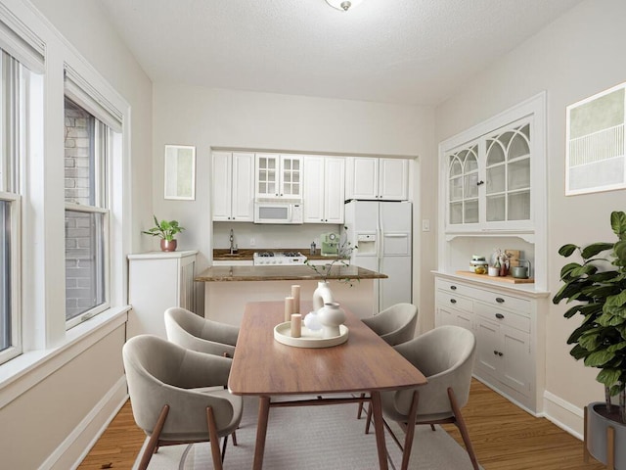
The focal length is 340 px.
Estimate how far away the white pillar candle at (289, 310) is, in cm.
203.5
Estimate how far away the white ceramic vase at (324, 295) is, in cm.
180.9
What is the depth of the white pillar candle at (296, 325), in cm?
171.8
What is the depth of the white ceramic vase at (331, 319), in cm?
167.2
